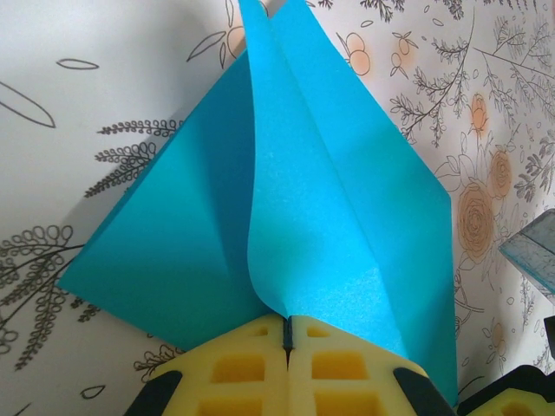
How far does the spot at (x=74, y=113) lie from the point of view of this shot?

approximately 6.9 centimeters

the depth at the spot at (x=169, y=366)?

approximately 6.5 centimeters

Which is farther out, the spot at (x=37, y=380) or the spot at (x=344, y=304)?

the spot at (x=344, y=304)

